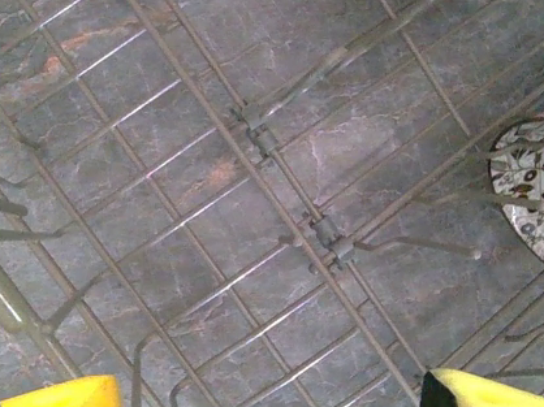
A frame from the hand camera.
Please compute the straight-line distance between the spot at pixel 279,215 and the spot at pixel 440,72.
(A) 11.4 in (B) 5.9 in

B

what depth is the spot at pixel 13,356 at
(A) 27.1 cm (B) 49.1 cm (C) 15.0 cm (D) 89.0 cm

A

